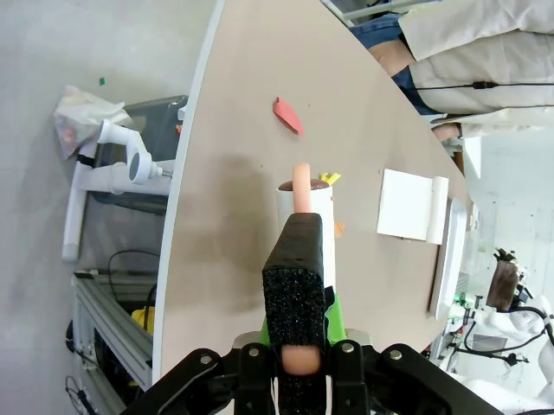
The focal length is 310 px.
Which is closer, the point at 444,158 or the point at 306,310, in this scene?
the point at 306,310

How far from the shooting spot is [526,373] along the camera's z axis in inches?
95.98

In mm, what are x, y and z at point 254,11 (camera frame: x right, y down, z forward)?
(-22, -189, 255)

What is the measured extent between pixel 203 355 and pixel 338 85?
355 millimetres

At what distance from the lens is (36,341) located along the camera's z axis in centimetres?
73.8

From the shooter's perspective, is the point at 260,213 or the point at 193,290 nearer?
the point at 193,290

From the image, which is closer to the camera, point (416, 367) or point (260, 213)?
point (416, 367)

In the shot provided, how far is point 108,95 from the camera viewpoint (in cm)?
90.7

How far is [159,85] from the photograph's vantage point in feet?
3.43

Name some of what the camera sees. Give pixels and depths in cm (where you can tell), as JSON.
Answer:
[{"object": "table", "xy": [243, 173], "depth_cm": 26.6}, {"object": "red scrap", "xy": [287, 115], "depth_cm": 29.3}, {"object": "white roll", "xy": [327, 245]}]

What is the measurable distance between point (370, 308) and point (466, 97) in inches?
21.64

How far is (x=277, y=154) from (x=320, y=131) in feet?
0.25

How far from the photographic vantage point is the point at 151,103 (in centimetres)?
77.7

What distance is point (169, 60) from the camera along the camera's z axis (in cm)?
105.9

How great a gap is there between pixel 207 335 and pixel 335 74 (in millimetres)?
322

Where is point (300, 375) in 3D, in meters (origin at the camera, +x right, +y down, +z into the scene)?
(0.008, 0.055, 0.096)

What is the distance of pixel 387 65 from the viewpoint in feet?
2.12

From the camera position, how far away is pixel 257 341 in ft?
0.35
